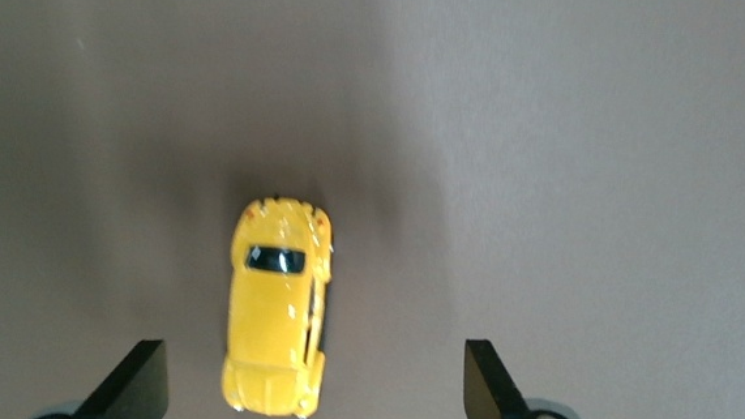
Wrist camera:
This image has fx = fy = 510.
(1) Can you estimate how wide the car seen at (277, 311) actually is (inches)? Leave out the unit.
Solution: 1.6
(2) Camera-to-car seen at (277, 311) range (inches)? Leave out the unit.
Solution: 8.4
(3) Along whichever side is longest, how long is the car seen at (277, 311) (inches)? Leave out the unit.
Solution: 4.1
